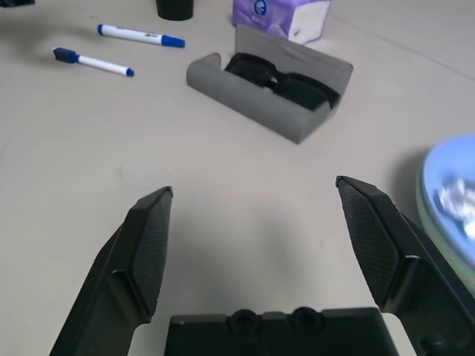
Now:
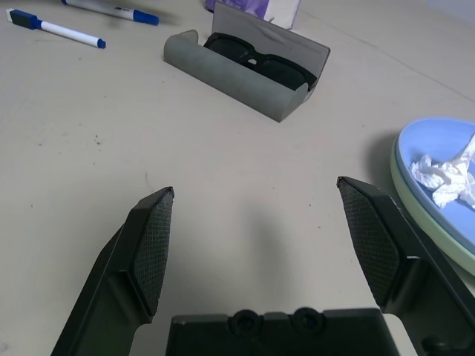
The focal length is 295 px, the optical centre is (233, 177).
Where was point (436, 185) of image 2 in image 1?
[468, 214]
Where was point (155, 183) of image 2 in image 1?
hidden
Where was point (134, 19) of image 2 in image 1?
[162, 44]
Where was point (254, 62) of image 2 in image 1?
[276, 81]
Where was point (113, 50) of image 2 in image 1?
[141, 77]
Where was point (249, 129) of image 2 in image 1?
[266, 153]
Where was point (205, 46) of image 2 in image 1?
[226, 69]
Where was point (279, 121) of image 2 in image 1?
[297, 143]
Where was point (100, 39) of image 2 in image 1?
[129, 69]
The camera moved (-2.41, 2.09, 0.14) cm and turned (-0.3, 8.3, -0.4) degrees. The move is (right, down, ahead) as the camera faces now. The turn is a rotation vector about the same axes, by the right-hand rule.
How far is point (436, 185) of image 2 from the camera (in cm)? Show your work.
Match in image 1: (468, 214)
Lens distortion: small
Without the rotation = (468, 214) rotated by (0.3, -8.3, 0.4) degrees = (405, 210)
Shift in x = 405 - 436 = -31 px
Pixels from centre = 405 - 233 = 172 px
Depth = (focal length * move right - pixels from centre * move ahead) / shift = (295 * (-2.41) - 172 * 0.14) / (-31) = (-710.95 - 24.08) / (-31) = -735.03 / (-31) = 23.7 cm
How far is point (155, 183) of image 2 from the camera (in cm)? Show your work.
Match in image 1: hidden, so can't triangulate
Estimated depth ≈ 20.7 cm
